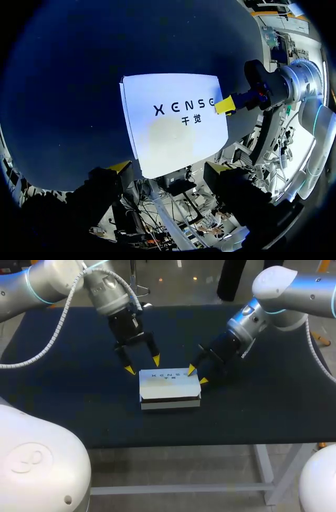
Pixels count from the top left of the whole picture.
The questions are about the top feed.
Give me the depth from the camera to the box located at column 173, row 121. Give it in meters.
About 0.169 meters
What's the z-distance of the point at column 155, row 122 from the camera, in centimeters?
About 15.8 centimeters
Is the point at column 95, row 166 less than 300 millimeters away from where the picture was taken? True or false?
True
